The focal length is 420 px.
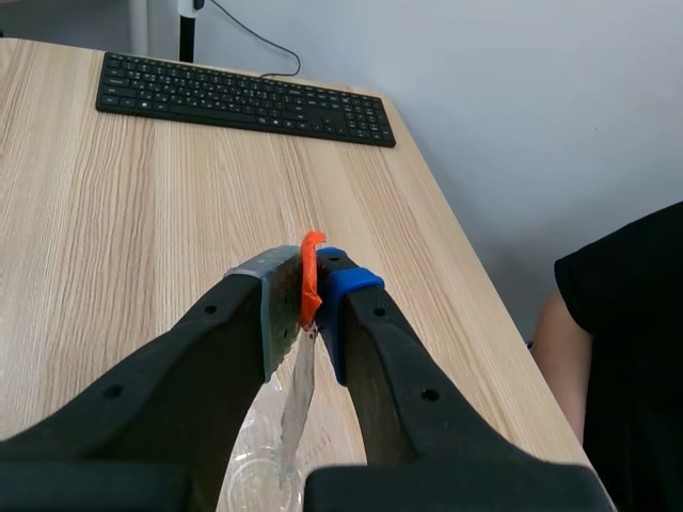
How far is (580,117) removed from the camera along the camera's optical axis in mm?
659

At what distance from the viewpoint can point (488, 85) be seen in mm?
686

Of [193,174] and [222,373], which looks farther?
[193,174]

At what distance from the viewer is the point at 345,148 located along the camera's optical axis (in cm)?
63.0

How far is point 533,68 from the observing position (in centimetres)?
64.4

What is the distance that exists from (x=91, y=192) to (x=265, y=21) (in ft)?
1.688

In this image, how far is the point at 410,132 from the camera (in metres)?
0.792

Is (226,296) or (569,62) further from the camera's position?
(569,62)

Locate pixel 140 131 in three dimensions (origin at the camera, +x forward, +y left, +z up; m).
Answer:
(0.516, 0.259, 0.152)

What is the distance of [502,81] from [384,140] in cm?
21.8

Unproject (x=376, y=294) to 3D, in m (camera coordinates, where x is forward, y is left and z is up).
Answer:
(0.098, -0.007, -0.010)

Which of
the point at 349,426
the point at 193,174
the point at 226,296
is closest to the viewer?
the point at 226,296

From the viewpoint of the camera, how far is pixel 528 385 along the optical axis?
46.2cm

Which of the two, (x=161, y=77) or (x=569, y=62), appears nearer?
(x=161, y=77)

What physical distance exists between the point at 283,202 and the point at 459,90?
1.297 feet

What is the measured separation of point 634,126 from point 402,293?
474 mm

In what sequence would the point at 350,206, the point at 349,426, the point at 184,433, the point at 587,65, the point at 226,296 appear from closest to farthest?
the point at 184,433 → the point at 226,296 → the point at 349,426 → the point at 350,206 → the point at 587,65

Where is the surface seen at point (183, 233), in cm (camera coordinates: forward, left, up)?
(44.3, 17.5, 2.2)

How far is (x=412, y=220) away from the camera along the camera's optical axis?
1.888 ft

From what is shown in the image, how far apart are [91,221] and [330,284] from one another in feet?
1.319

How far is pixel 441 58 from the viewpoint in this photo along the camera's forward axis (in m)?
0.690

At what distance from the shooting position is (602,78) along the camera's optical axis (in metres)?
0.615

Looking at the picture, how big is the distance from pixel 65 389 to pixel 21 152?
0.923 feet
